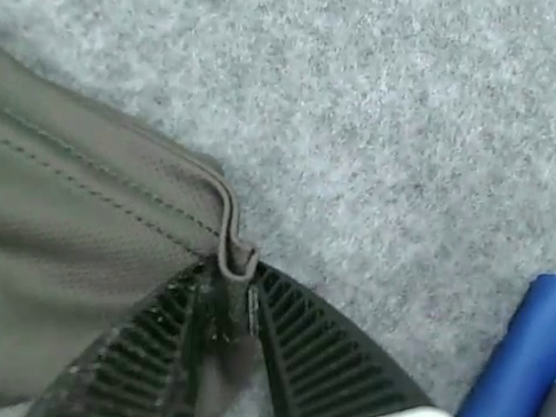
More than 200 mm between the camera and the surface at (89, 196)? no
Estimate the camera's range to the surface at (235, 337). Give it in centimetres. 13.0 cm
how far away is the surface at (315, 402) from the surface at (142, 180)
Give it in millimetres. 66 mm
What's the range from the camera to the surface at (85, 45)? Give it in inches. 4.9 in
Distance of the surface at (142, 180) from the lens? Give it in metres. 0.124 m
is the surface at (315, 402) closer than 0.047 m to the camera no
